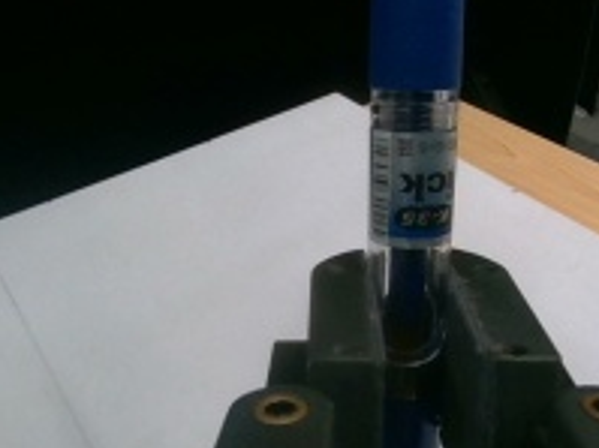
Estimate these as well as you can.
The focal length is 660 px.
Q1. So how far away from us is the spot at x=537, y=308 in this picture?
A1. around 337 millimeters

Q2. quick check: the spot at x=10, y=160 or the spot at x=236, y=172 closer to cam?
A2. the spot at x=236, y=172

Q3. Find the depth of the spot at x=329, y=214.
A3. around 424 millimeters

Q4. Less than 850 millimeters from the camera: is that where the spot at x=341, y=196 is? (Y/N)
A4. Y

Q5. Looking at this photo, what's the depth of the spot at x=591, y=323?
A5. around 324 millimeters

